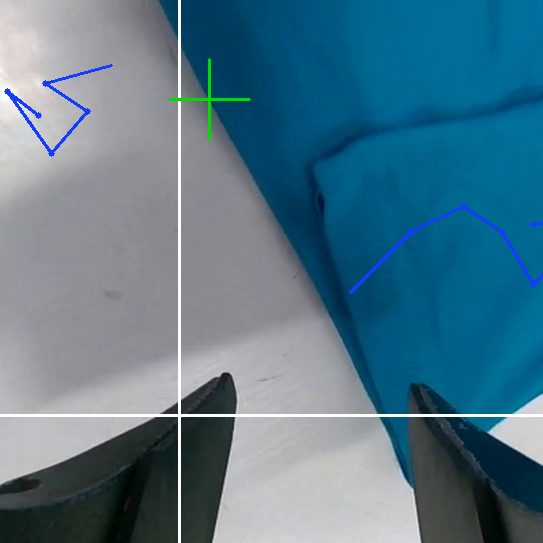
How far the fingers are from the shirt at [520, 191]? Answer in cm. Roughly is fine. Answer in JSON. {"result_cm": 10}
